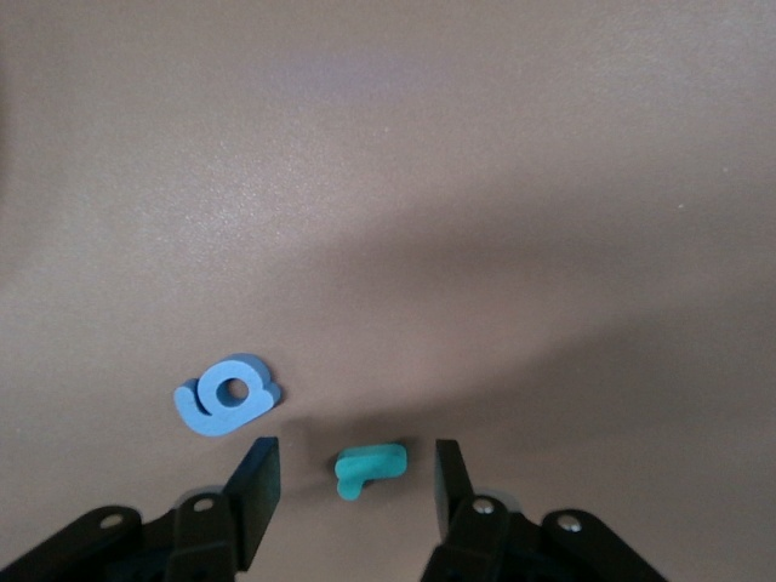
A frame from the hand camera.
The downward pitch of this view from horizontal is 82°.
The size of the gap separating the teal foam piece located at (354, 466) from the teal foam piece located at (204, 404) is 3 cm.
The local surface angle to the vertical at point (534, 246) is 90°.
